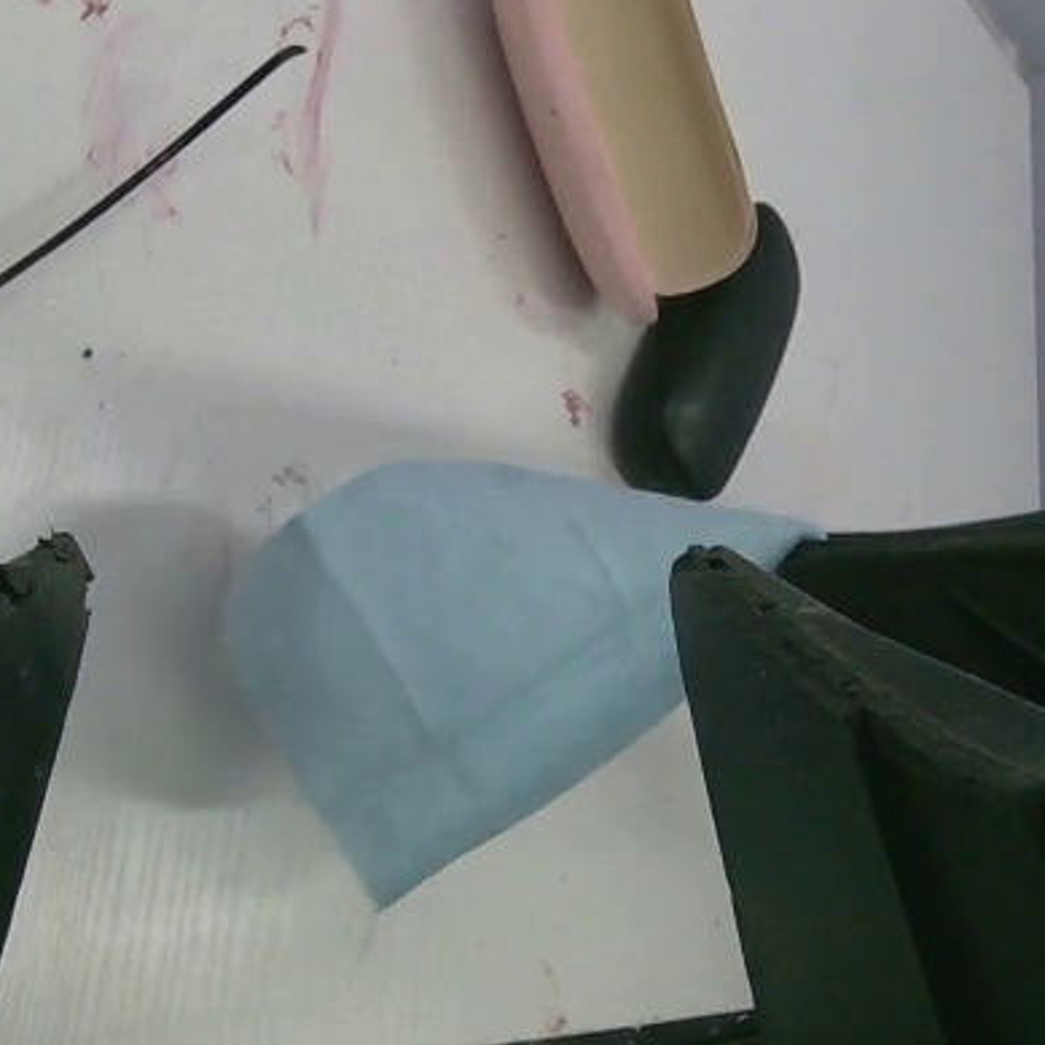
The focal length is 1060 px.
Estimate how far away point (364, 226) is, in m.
0.356
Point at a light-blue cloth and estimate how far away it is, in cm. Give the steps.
Location: (449, 638)
Edges: (283, 748), (669, 500)
Span in pixels = sqrt((669 - 283)**2 + (748 - 500)**2) = 459 px
True span ~ 11.1 cm
Distance from the camera = focal length * true span / span in pixels = 1060 * 11.1 / 459 = 25.6 cm
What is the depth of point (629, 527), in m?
0.254
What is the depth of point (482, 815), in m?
0.237
